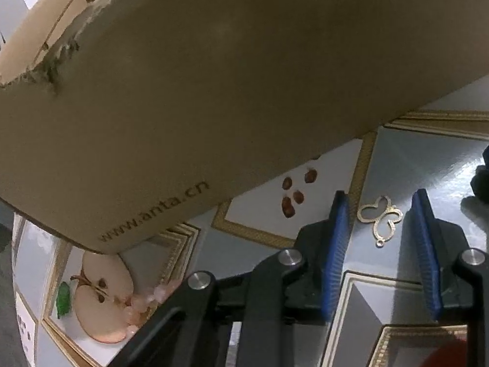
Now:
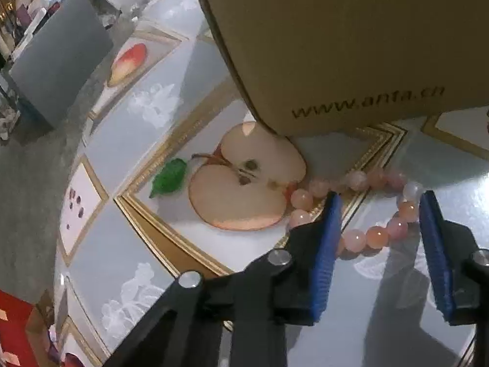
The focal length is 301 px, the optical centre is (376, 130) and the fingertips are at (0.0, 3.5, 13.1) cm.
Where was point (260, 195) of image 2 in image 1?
[112, 312]
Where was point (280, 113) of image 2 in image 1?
[92, 241]
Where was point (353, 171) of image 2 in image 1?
[160, 284]
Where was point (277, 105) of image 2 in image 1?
[85, 238]
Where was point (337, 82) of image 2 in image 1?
[122, 203]
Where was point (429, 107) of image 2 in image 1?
[225, 193]
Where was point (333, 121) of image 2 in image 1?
[140, 232]
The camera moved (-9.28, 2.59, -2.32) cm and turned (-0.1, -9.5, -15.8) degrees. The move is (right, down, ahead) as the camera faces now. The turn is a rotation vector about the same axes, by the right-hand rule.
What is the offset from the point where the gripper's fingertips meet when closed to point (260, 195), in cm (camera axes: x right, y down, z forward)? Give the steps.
In image 1: (112, 312)
Lens distortion: too large to triangulate
Estimated depth ≈ 14.1 cm
Right of the camera ≈ -5.8 cm
Down from the camera ≈ 3.3 cm
From the fingertips = (right, down, depth) - fingertips = (-5.8, 3.3, 14.1) - (0.0, 3.5, 13.1) = (-5.8, -0.2, 1.0) cm
Between the fingers? no
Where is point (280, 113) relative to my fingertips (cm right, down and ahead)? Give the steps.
In image 1: (92, 241)
Lens distortion: too large to triangulate
Estimated depth ≈ 14.1 cm
Right of the camera ≈ -4.7 cm
Down from the camera ≈ -0.8 cm
From the fingertips = (right, down, depth) - fingertips = (-4.7, -0.8, 14.1) - (0.0, 3.5, 13.1) = (-4.7, -4.3, 1.0) cm
Between the fingers? no
